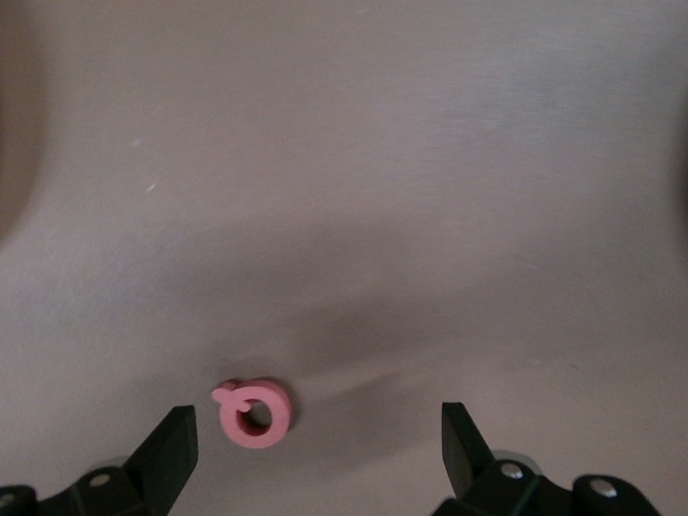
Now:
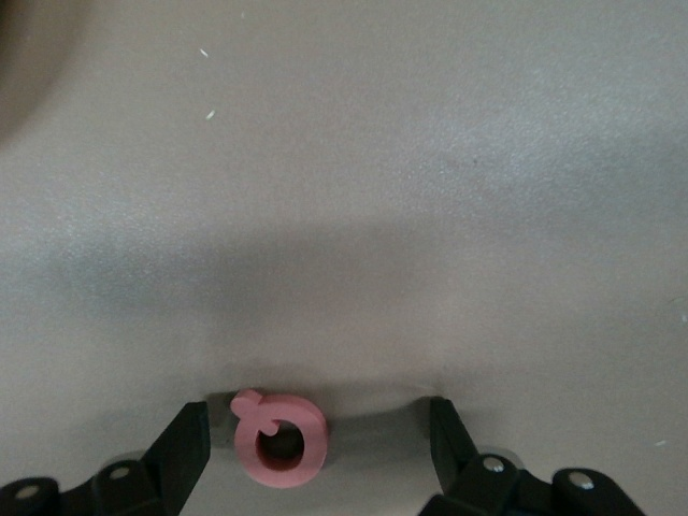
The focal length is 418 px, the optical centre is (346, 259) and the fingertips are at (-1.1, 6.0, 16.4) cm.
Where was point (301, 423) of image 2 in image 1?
[269, 400]
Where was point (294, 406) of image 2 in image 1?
[262, 388]
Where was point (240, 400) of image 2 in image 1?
[219, 390]
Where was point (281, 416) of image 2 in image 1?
[252, 396]
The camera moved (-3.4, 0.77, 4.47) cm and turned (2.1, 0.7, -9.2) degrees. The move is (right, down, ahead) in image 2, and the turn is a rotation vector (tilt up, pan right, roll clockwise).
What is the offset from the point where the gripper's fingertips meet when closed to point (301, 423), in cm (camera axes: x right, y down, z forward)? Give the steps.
Same point in image 1: (269, 400)
Lens distortion: small
Corrected for the turn = (269, 400) rotated by (-2.1, -0.7, 9.2) degrees = (240, 403)
Parallax in x = 240 - 301 = -61 px
Pixels from centre = 240 - 346 = -106 px
Depth = (focal length × move right - pixels from centre × move ahead) / parallax = (418 × (-3.4) - (-106) × 4.47) / (-61) = (-1421.2 - (-473.82)) / (-61) = -947.38 / (-61) = 15.5 cm
Right of the camera = (x - centre x) × depth / focal length = (301 - 346) × 15.5 / 418 = -1.7 cm
Down from the camera = (y - centre y) × depth / focal length = (423 - 259) × 15.5 / 418 = 6.1 cm
Offset = (right, down, depth) - fingertips = (-1.7, 6.1, 15.5) - (-1.1, 6.0, 16.4) = (-0.6, 0.1, -0.9) cm
Would the fingertips close on that exact spot? yes
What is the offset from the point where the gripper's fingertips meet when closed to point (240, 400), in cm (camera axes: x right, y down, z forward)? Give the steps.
Same point in image 1: (219, 390)
Lens distortion: small
Corrected for the turn = (219, 390) rotated by (-2.1, -0.7, 9.2) degrees = (191, 385)
Parallax in x = 191 - 240 = -49 px
Pixels from centre = 191 - 346 = -155 px
Depth = (focal length × move right - pixels from centre × move ahead) / parallax = (418 × (-3.4) - (-155) × 4.47) / (-49) = (-1421.2 - (-692.85)) / (-49) = -728.35 / (-49) = 14.9 cm
Right of the camera = (x - centre x) × depth / focal length = (240 - 346) × 14.9 / 418 = -3.8 cm
Down from the camera = (y - centre y) × depth / focal length = (400 - 259) × 14.9 / 418 = 5.0 cm
Offset = (right, down, depth) - fingertips = (-3.8, 5.0, 14.9) - (-1.1, 6.0, 16.4) = (-2.7, -1.0, -1.5) cm
Would the fingertips close on that exact spot? maybe
